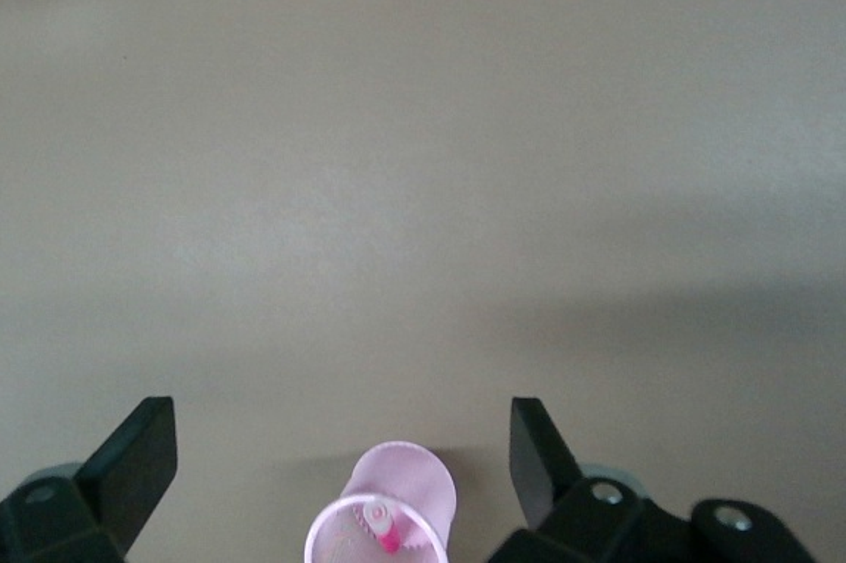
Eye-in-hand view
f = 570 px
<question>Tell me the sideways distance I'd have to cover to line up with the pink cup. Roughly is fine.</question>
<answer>Right 22 millimetres</answer>
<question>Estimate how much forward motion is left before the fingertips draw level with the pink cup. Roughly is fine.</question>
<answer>167 millimetres</answer>
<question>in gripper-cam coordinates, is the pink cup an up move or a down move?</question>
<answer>Down</answer>
